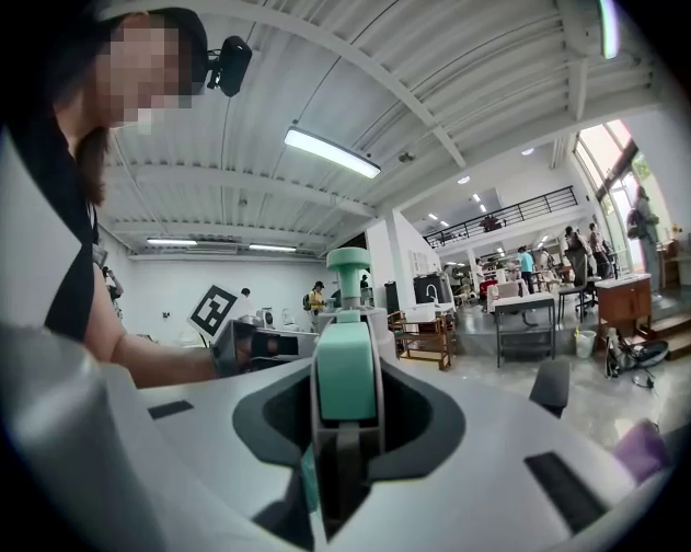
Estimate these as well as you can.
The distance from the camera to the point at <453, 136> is 147 cm.
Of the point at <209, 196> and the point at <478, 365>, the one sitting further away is the point at <209, 196>.
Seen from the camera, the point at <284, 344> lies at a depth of 17 cm.
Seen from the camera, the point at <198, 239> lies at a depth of 330 cm.
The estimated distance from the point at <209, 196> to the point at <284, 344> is 317 cm.
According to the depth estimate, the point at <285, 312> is 485 cm from the camera.
